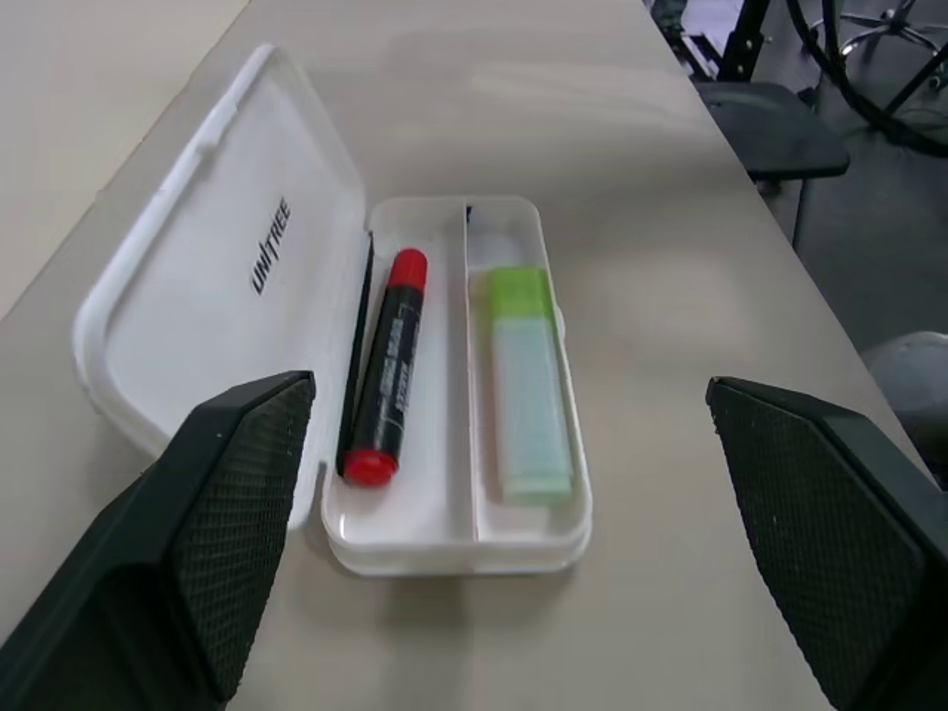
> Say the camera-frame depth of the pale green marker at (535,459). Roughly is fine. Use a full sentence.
The estimated depth of the pale green marker at (535,459) from the camera is 0.20 metres.
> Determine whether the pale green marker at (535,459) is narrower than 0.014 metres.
no
